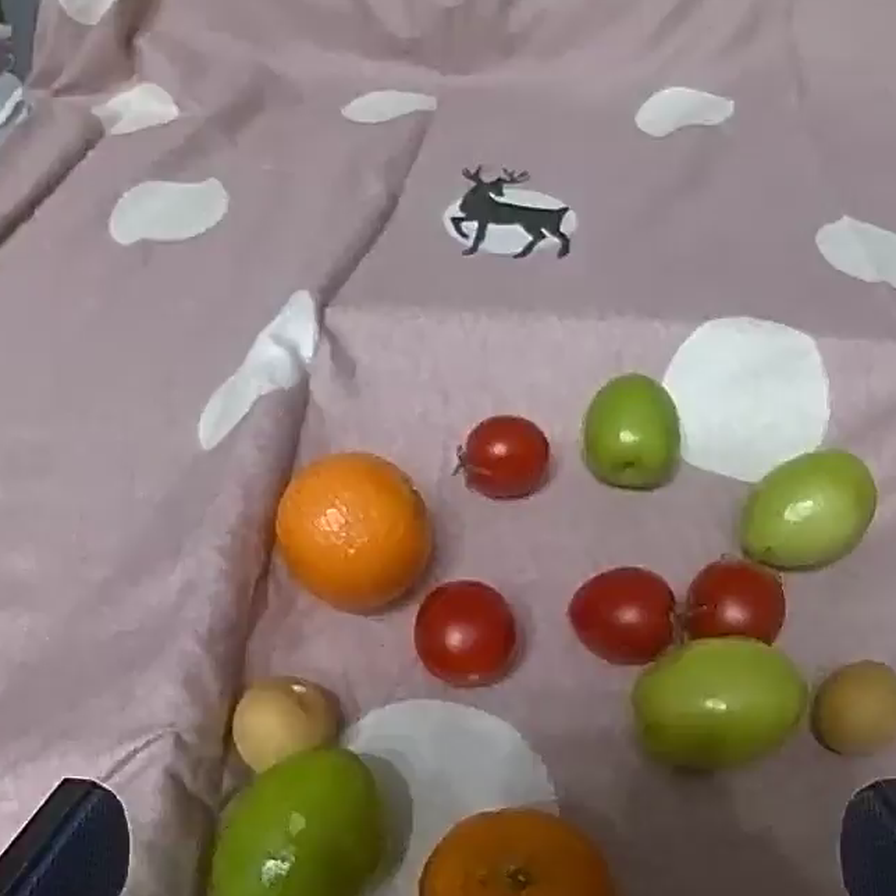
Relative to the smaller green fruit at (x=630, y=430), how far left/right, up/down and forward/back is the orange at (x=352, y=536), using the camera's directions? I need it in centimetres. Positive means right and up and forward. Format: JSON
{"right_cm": -8.5, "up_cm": -3.5, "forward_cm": -4.8}

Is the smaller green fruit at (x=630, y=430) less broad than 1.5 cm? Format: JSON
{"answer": false}

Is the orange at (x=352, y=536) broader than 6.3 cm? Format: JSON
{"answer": false}

